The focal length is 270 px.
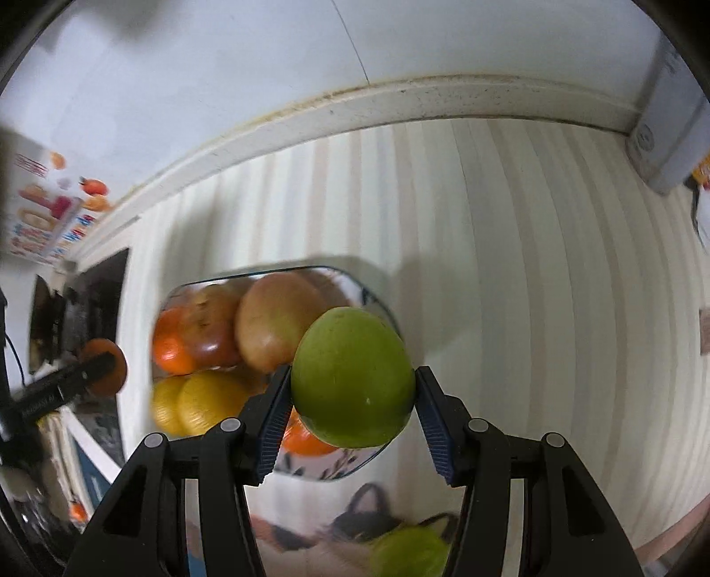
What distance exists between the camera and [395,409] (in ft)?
0.315

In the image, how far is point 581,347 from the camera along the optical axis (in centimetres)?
15.0

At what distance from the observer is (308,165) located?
0.825ft

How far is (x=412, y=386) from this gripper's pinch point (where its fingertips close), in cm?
3.4

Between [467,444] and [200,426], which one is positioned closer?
[467,444]

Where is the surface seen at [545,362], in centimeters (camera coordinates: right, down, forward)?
(13.8, 4.4, 15.9)

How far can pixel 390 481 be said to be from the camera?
0.178 metres

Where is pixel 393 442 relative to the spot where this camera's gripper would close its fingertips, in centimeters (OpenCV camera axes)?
(2.9, 6.8, 5.4)

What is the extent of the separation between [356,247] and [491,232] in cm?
10.8

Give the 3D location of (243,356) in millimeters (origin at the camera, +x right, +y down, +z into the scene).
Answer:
(-73, 36, 170)

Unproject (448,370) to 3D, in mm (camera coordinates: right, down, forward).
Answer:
(67, 49, 181)

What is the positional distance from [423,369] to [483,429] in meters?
0.041

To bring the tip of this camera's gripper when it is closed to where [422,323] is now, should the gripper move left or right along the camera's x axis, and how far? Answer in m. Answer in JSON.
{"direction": "right", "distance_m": 0.048}

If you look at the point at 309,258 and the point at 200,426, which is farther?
the point at 309,258

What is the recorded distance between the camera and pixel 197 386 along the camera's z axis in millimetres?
172

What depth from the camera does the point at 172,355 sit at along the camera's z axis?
19.9 cm

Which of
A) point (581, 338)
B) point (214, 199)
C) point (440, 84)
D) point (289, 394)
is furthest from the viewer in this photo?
point (214, 199)

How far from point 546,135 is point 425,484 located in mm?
327

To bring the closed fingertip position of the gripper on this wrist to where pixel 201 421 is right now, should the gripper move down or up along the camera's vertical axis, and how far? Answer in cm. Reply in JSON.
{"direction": "down", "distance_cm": 5.1}

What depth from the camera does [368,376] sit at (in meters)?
0.094

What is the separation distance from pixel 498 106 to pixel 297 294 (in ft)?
0.831

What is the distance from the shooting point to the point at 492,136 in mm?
196

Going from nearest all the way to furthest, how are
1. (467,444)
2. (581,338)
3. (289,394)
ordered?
(467,444)
(289,394)
(581,338)

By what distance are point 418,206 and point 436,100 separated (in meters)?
0.113

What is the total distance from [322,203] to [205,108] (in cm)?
17.2

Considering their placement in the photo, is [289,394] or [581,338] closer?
[289,394]

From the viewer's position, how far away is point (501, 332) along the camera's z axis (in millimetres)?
174
